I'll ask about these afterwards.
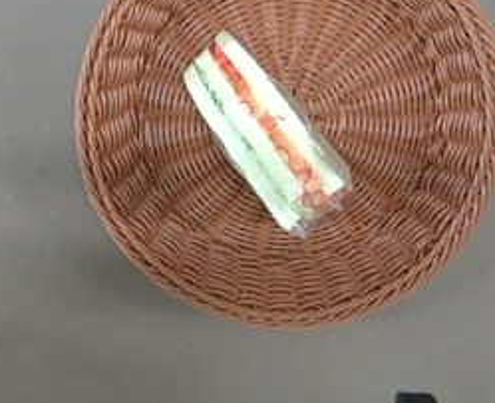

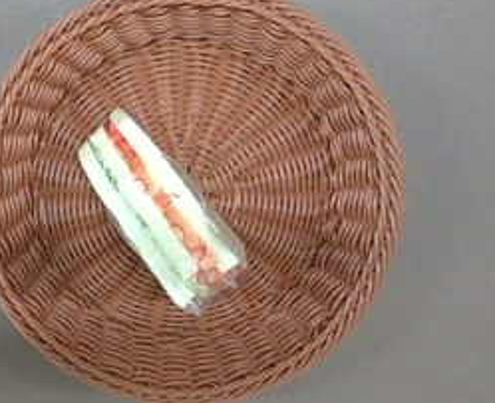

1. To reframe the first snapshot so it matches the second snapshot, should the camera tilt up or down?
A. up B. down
A. up
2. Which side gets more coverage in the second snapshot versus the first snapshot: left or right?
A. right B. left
A. right
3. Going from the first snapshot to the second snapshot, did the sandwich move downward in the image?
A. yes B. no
A. yes
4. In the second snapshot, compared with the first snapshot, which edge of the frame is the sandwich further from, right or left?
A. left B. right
B. right
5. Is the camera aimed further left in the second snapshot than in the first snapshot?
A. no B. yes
A. no
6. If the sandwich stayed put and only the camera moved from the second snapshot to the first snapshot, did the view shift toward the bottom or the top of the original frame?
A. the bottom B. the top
A. the bottom
